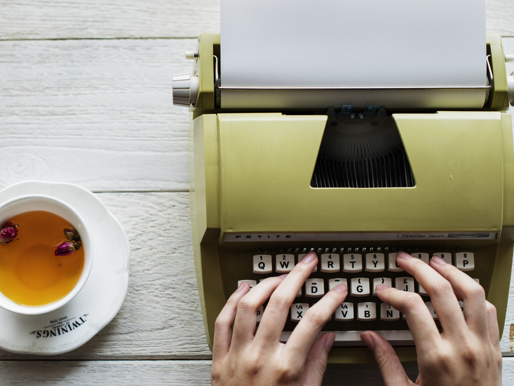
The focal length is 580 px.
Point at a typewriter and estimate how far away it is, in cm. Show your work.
Location: (348, 192)
Edge pixels: (190, 189), (512, 192)
Apparent size = √((512 − 190)² + (192 − 189)²) = 322 px
Actual size ≈ 25.1 cm
Distance = focal length × actual size / apparent size = 580 × 25.1 / 322 = 45.2 cm
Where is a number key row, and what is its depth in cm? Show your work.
Location: (352, 263)
Edge pixels: (252, 265), (473, 260)
Apparent size = √((473 − 252)² + (265 − 260)²) = 221 px
Actual size ≈ 17.5 cm
Distance = focal length × actual size / apparent size = 580 × 17.5 / 221 = 45.9 cm
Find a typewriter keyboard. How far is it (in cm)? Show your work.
Location: (358, 286)
Edge pixels: (233, 286), (477, 280)
Apparent size = √((477 − 233)² + (286 − 280)²) = 244 px
Actual size ≈ 19.6 cm
Distance = focal length × actual size / apparent size = 580 × 19.6 / 244 = 46.6 cm
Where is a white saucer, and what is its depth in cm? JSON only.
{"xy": [80, 307], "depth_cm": 52.1}
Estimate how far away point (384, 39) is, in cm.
44.2
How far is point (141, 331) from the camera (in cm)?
54.4
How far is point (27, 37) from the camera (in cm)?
57.7
